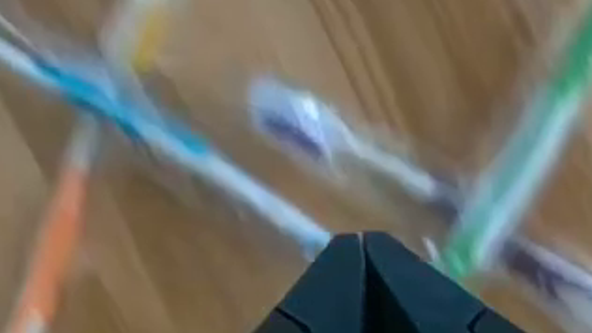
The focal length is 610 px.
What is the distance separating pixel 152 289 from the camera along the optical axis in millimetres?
205

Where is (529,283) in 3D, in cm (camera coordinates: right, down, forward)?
(7.8, 3.9, 20.0)

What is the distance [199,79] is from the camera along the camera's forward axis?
0.653 ft

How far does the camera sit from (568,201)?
19.7cm

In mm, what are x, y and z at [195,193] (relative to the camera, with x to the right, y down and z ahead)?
(-33, 9, 202)

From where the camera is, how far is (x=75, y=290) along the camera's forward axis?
8.13 inches

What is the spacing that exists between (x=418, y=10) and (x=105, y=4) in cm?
10.2

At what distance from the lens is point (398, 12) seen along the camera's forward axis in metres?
0.20

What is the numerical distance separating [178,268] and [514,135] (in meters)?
0.12

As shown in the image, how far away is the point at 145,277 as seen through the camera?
0.673 feet

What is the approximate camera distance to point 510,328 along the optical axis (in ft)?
0.23

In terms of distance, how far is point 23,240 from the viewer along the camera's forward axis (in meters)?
0.21

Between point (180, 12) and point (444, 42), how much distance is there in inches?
3.41

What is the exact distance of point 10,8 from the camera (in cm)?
19.9

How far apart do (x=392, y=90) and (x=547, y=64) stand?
0.168ft

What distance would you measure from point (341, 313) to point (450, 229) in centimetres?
13.4

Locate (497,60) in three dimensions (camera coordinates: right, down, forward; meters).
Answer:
(0.066, -0.035, 0.195)

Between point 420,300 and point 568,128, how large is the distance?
0.14 metres
